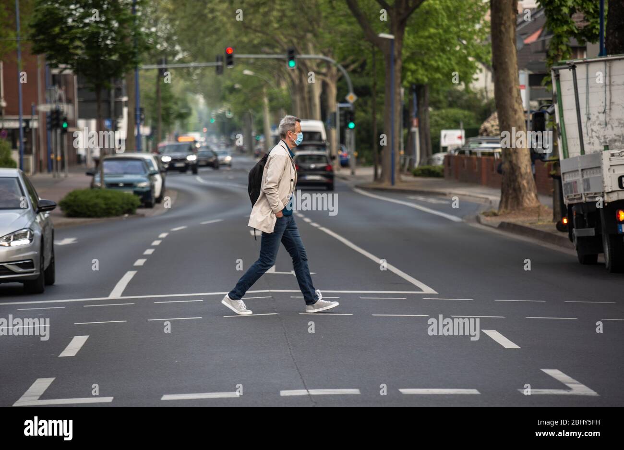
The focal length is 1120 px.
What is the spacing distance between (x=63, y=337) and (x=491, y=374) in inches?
160

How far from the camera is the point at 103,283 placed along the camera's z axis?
14.7 m

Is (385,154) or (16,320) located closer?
(16,320)

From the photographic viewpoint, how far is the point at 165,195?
1732 inches

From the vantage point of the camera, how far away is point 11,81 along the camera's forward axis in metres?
67.4

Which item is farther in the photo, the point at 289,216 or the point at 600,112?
the point at 600,112

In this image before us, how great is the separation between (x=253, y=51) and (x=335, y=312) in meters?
68.0

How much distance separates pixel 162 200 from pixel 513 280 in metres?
25.6

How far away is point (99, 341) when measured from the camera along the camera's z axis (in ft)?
31.9

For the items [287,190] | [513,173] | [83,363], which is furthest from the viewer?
[513,173]

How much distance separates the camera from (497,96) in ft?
92.0

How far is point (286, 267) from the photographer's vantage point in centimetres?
1669

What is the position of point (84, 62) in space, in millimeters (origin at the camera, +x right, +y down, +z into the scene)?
(-6313, -4497, 31016)

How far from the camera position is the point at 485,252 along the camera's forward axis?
62.0 ft

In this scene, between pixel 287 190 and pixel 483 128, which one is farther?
pixel 483 128

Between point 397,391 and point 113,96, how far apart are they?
95.2 ft

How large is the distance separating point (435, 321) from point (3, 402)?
4.74 meters

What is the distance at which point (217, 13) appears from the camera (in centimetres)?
6153

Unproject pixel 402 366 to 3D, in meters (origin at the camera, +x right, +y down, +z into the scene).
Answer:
(0.68, 1.05, 8.34)

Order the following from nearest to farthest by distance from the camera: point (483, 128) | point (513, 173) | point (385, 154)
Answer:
point (513, 173), point (385, 154), point (483, 128)

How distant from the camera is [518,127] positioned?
1105 inches

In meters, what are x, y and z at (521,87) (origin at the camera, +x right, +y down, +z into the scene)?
(5.79, -3.81, 30.94)

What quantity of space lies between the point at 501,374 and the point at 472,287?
5803 mm
